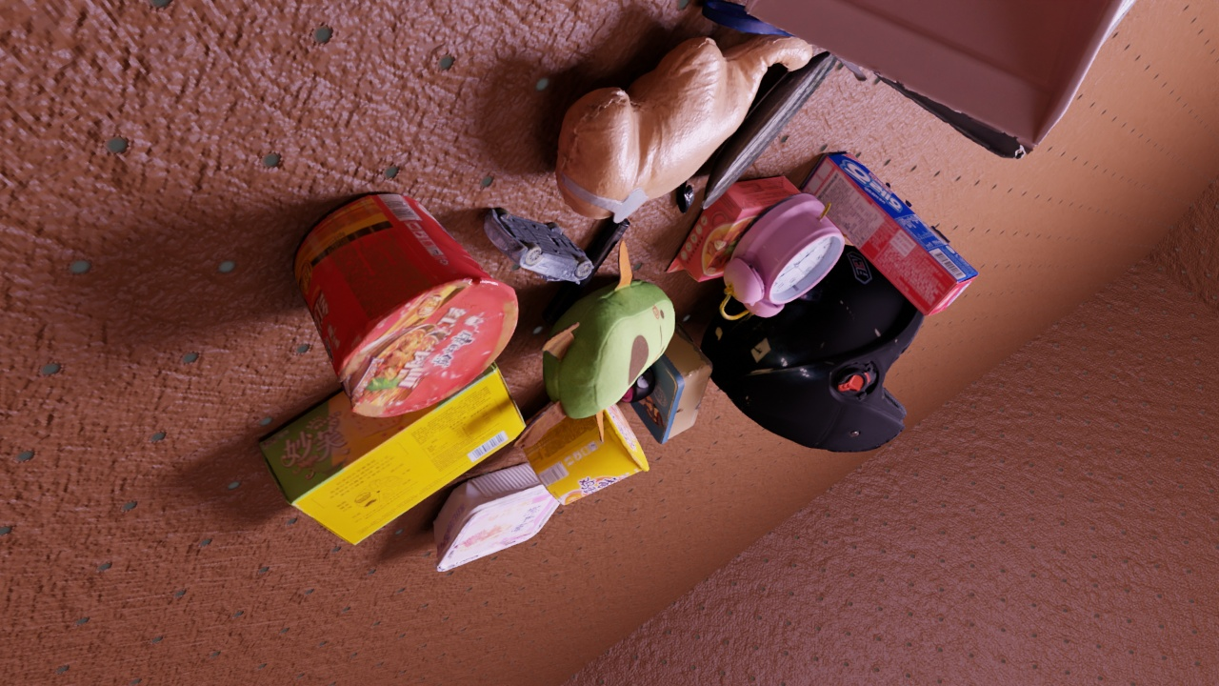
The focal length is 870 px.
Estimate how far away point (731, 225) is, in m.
0.925
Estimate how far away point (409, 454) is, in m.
0.785
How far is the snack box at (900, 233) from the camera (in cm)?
96.4
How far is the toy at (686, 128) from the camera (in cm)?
68.4
